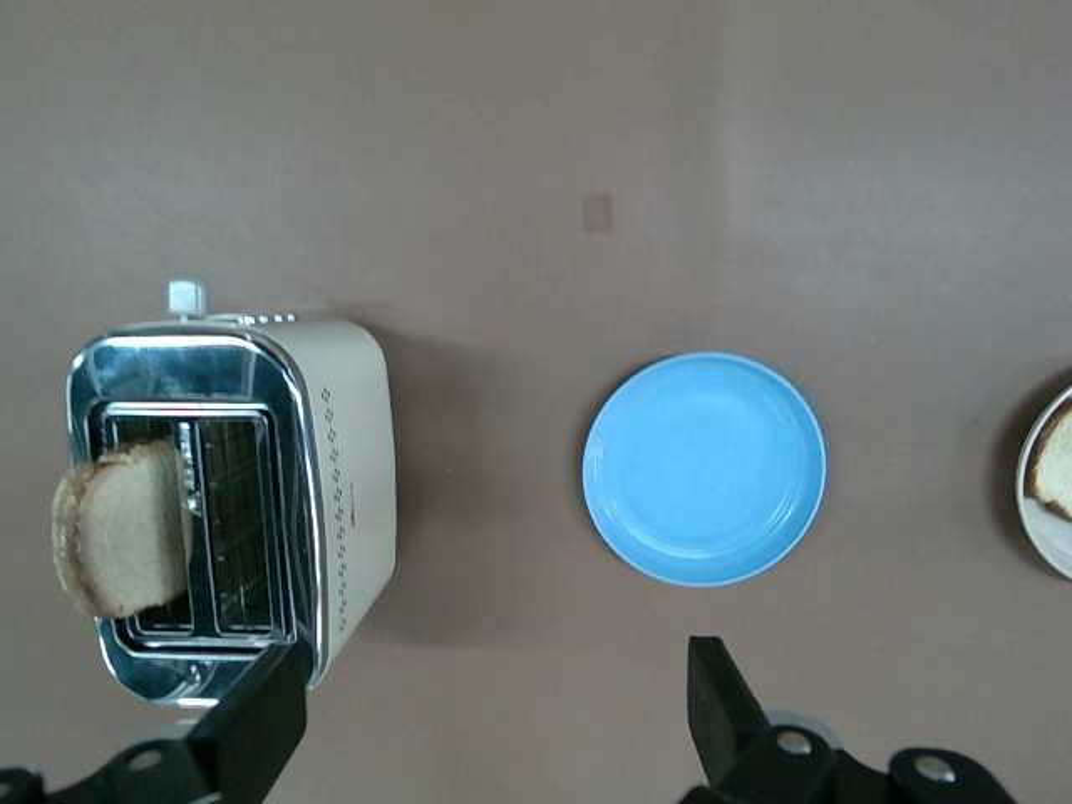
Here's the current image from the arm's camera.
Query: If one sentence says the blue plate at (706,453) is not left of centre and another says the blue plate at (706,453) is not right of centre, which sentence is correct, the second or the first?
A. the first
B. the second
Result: A
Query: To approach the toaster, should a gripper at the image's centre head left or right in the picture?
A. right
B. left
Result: B
